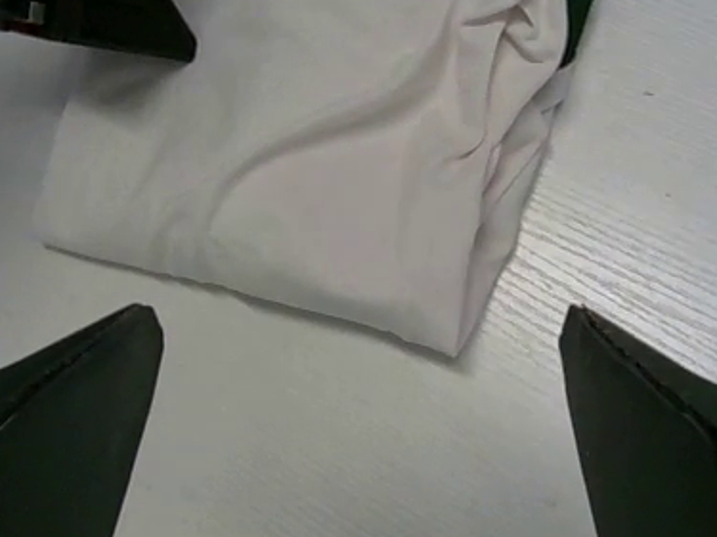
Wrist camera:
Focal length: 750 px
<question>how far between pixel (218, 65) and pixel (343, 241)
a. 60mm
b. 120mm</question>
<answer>b</answer>
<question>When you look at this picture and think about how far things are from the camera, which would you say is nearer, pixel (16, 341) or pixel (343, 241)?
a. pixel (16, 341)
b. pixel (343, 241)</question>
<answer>b</answer>
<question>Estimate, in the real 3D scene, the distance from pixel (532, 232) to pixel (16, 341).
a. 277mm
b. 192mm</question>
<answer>a</answer>
